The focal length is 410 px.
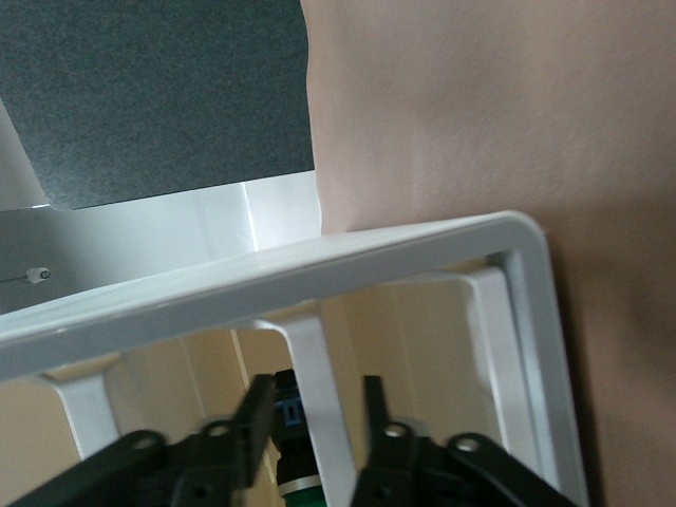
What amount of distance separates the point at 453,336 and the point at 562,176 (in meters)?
0.073

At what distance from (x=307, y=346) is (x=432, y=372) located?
8.4 cm

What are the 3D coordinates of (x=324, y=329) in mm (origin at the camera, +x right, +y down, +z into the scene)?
(-5, 23, 132)

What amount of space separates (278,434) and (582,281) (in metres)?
0.180

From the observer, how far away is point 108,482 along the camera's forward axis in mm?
94

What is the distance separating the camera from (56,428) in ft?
0.582

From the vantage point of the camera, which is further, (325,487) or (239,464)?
(325,487)

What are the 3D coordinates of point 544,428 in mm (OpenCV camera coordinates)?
(73, 61, 145)

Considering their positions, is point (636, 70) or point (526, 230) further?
point (526, 230)

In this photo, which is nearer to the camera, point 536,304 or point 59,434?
point 536,304

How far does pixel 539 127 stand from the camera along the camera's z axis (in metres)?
0.144

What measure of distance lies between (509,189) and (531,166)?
1.7 centimetres

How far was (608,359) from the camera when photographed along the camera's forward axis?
13.5 cm

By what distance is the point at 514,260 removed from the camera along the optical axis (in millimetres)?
140

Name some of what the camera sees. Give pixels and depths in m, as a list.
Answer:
- green-capped button [288, 449]: 0.233 m
- white rib [304, 341]: 0.130 m

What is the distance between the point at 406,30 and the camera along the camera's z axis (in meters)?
0.229

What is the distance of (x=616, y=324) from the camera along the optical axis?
12.9 cm

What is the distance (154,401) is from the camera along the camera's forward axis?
0.159 m
